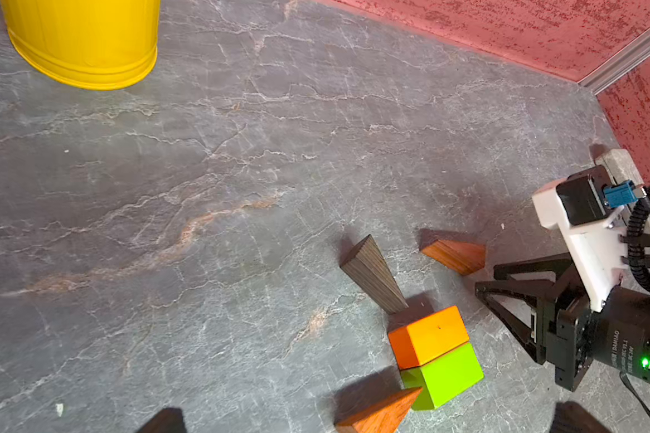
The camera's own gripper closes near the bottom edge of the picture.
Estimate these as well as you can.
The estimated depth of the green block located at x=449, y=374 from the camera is 301 mm.
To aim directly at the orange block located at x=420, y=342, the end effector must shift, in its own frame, down.
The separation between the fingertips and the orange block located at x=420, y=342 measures 212 mm.
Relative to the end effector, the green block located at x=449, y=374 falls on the right.
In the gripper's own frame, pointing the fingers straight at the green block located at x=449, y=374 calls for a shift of 64 mm to the right and 158 mm down.
